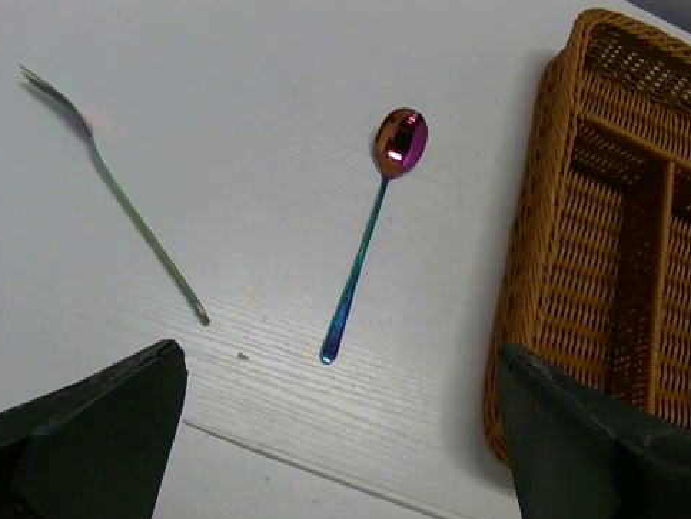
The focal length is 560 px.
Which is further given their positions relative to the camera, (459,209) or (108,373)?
(459,209)

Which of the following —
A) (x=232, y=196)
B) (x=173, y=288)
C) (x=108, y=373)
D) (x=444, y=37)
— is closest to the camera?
(x=108, y=373)

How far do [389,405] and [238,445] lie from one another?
0.347 feet

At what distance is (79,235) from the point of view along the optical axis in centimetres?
37.4

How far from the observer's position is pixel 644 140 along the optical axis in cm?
44.9

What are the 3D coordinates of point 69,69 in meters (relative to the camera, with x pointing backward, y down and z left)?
(-0.413, -0.137, 0.199)

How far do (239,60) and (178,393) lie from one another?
14.32 inches

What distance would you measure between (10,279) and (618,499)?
37.4 centimetres

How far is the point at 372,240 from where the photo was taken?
426mm

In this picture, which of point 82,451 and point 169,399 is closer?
point 82,451

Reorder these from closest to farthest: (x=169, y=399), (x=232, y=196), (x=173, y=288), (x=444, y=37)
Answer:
(x=169, y=399), (x=173, y=288), (x=232, y=196), (x=444, y=37)

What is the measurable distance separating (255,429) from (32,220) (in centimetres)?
19.9

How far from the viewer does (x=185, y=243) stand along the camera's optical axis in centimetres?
39.0

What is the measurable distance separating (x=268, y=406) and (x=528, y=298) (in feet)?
0.619

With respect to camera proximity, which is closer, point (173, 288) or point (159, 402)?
point (159, 402)

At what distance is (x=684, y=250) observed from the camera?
19.36 inches

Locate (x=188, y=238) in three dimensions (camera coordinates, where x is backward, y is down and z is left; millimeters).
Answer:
(-392, -15, 109)

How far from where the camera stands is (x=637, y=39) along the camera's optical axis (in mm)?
502

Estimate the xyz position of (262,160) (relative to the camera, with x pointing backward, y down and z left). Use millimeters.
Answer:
(-426, -73, 62)

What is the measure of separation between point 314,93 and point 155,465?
1.238ft

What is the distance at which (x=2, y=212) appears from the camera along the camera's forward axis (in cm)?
36.7

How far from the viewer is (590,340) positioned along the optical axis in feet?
1.422

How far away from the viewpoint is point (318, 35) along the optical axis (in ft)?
1.576
